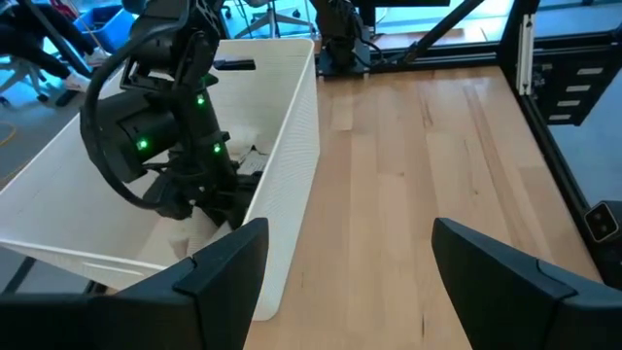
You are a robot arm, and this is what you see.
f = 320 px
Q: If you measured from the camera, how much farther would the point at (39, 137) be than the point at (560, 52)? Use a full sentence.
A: From the camera, the point at (39, 137) is more distant than the point at (560, 52) by 1552 mm.
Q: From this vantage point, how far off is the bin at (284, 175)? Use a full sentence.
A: The image puts the bin at (284, 175) at a depth of 382 mm.
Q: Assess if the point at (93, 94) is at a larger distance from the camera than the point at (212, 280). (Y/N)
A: Y
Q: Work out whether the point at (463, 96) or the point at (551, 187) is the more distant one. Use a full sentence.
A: Ranking the point at (463, 96) and the point at (551, 187) by depth, the farther comes out as the point at (463, 96).
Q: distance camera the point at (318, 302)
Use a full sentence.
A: The distance between the lens and the point at (318, 302) is 434 mm.
